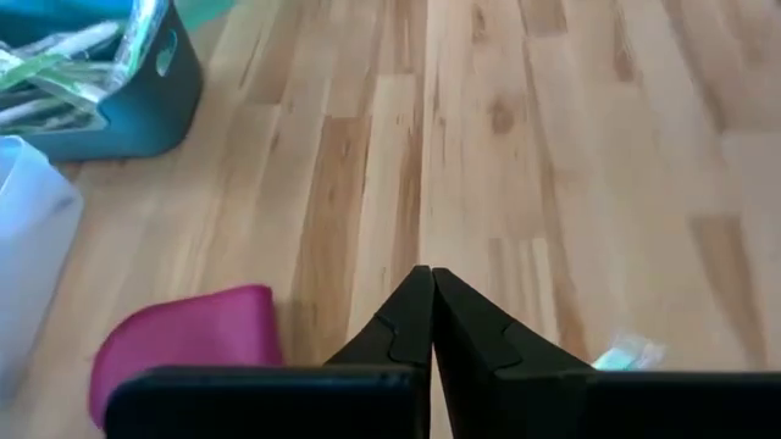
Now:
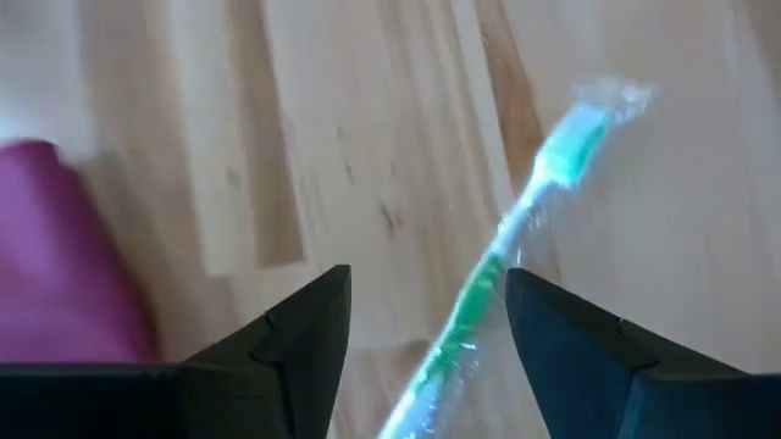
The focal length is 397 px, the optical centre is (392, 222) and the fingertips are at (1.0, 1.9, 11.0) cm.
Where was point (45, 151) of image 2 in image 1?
[267, 291]
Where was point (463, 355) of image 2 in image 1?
out of view
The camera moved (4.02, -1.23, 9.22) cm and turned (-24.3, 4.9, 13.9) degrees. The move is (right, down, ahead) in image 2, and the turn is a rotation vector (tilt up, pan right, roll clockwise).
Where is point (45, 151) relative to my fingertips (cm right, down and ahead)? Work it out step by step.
Match in image 1: (267, 291)
Lens distortion: small
Without the rotation = (267, 291) rotated by (24.3, -4.9, -13.9) degrees = (229, 155)
Shift in x = 229 - 45 = 184 px
Pixels from centre = 229 - 392 = -163 px
Depth = (focal length * move right - pixels from centre * move ahead) / shift = (397 * 4.02 - (-163) * 9.22) / 184 = (1595.94 - (-1502.86)) / 184 = 3098.8 / 184 = 16.8 cm
Right of the camera: about -14.9 cm
Down from the camera: about -3.1 cm
Offset = (right, down, depth) - fingertips = (-14.9, -3.1, 16.8) - (1.0, 1.9, 11.0) = (-15.9, -5.0, 5.8) cm
Would the fingertips close on that exact spot? no
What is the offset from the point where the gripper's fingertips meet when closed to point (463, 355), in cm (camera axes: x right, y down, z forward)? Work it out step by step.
Match in image 1: out of view, so can't triangulate
Depth by eye: about 15.6 cm
Right of the camera = (x - centre x) * depth / focal length = (463 - 392) * 15.6 / 397 = 2.8 cm
Down from the camera = (y - centre y) * depth / focal length = (355 - 222) * 15.6 / 397 = 5.2 cm
Offset = (right, down, depth) - fingertips = (2.8, 5.2, 15.6) - (1.0, 1.9, 11.0) = (1.8, 3.3, 4.6) cm
Would the fingertips close on that exact spot? no
